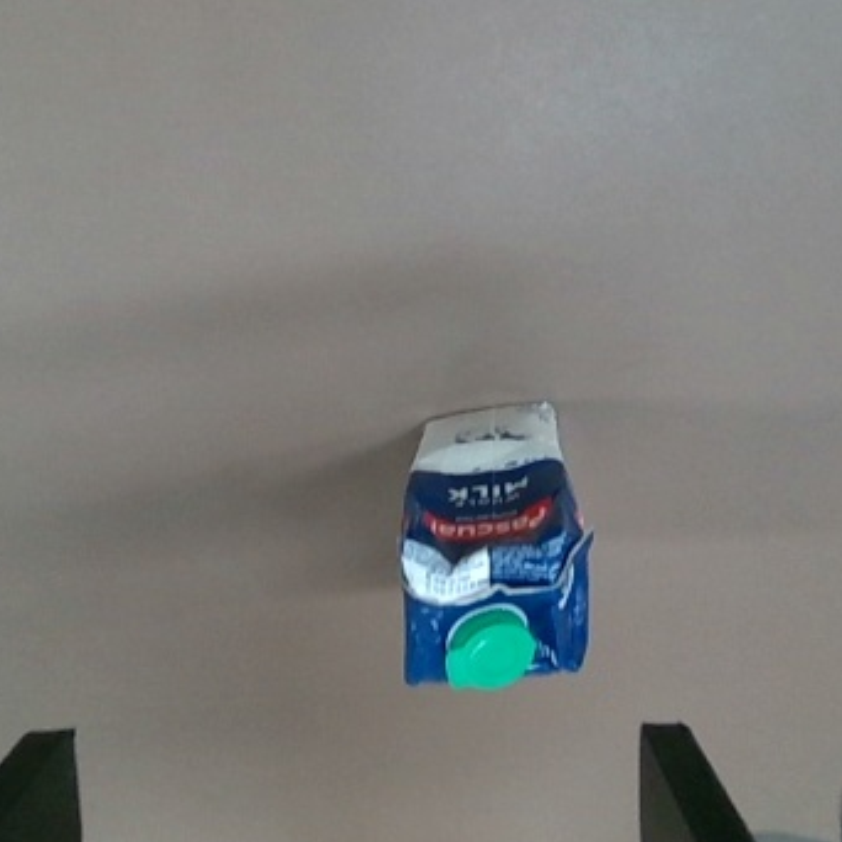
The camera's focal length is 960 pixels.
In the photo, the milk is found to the right of the gripper.
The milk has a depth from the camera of 351 millimetres.
